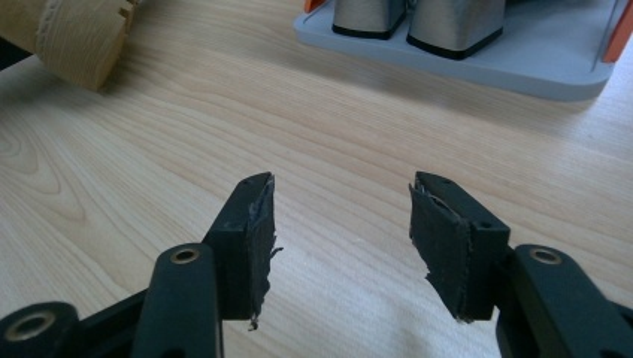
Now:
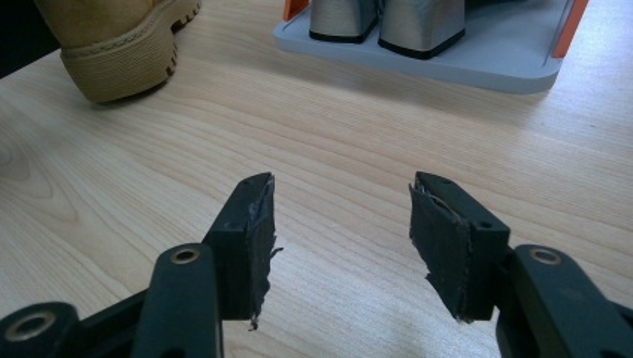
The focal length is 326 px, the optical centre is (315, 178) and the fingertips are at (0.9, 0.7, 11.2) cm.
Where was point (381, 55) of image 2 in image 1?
[410, 54]
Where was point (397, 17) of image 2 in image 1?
[431, 12]
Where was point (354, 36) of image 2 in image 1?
[381, 32]
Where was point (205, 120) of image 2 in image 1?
[220, 117]
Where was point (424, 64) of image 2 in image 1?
[457, 65]
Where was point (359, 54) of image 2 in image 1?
[385, 51]
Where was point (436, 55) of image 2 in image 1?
[470, 56]
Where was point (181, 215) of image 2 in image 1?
[190, 218]
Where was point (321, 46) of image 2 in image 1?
[345, 42]
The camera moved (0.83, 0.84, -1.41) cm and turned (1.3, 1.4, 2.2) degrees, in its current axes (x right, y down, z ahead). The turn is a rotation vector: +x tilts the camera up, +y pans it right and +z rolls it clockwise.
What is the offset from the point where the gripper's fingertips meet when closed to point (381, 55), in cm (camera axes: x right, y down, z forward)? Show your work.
Match in image 1: (410, 54)
Lens distortion: small
Corrected for the turn = (410, 54) rotated by (-1.3, -1.4, -2.2) degrees = (396, 60)
Parallax in x = 396 - 381 = 15 px
Pixels from centre = 396 - 315 = 81 px
Depth = (focal length * move right - pixels from centre * move ahead) / parallax = (326 * 0.83 - 81 * (-1.41)) / 15 = (270.58 - (-114.21)) / 15 = 384.79 / 15 = 25.7 cm
Right of the camera = (x - centre x) * depth / focal length = (381 - 315) * 25.7 / 326 = 5.2 cm
Down from the camera = (y - centre y) * depth / focal length = (55 - 178) * 25.7 / 326 = -9.7 cm
Offset = (right, down, depth) - fingertips = (5.2, -9.7, 25.7) - (0.9, 0.7, 11.2) = (4.3, -10.4, 14.5) cm
Between the fingers? no
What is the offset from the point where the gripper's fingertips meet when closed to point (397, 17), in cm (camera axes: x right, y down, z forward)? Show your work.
Match in image 1: (431, 12)
Lens distortion: small
Corrected for the turn = (431, 12) rotated by (-1.3, -1.4, -2.2) degrees = (415, 18)
Parallax in x = 415 - 397 = 18 px
Pixels from centre = 415 - 315 = 100 px
Depth = (focal length * move right - pixels from centre * move ahead) / parallax = (326 * 0.83 - 100 * (-1.41)) / 18 = (270.58 - (-141)) / 18 = 411.58 / 18 = 22.9 cm
Right of the camera = (x - centre x) * depth / focal length = (397 - 315) * 22.9 / 326 = 5.8 cm
Down from the camera = (y - centre y) * depth / focal length = (17 - 178) * 22.9 / 326 = -11.3 cm
Offset = (right, down, depth) - fingertips = (5.8, -11.3, 22.9) - (0.9, 0.7, 11.2) = (4.9, -12.0, 11.7) cm
Between the fingers? no
